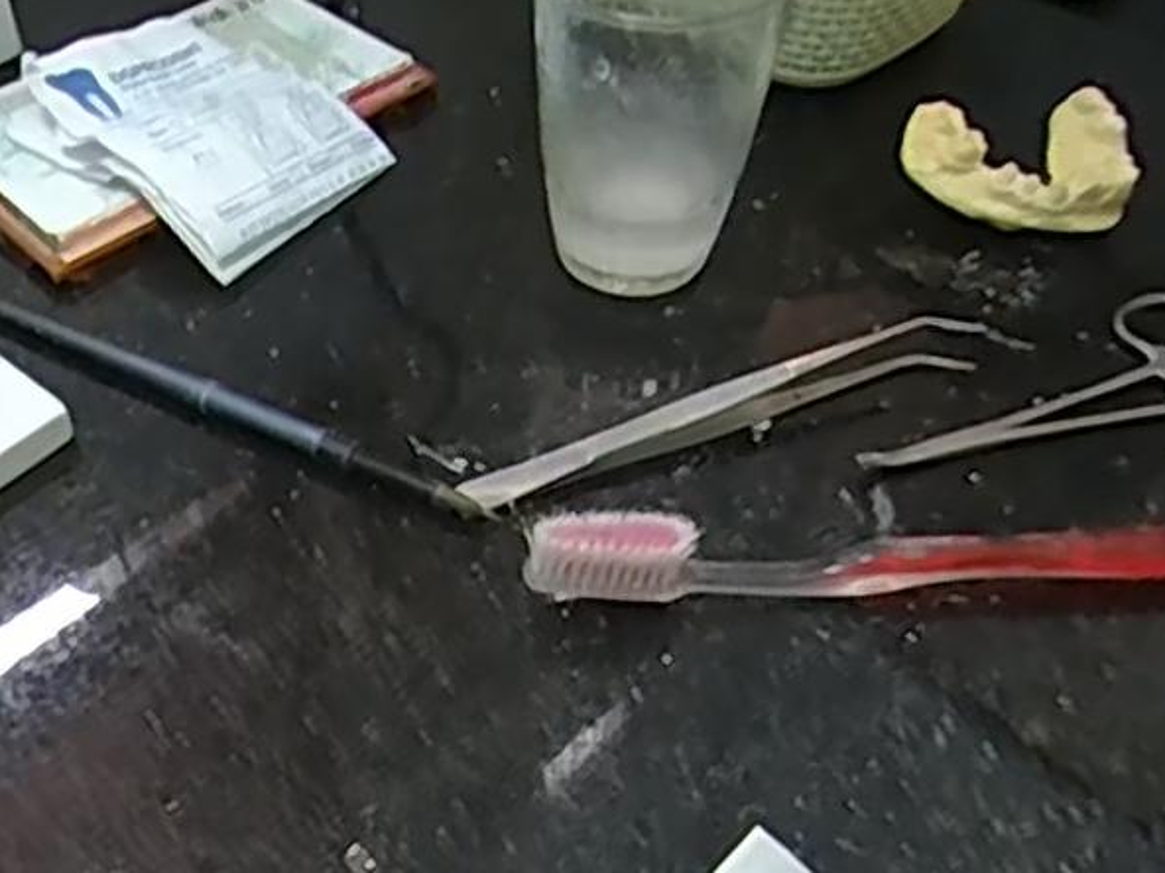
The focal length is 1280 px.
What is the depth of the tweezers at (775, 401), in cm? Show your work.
Opposite edges: (455, 489), (996, 328)
True size across the line of sight: about 14.7 cm
Apparent size = sqrt((996 - 455)^2 + (489 - 328)^2) = 564 px
Depth = focal length * true size / apparent size = 1280 * 14.7 / 564 = 33.4 cm
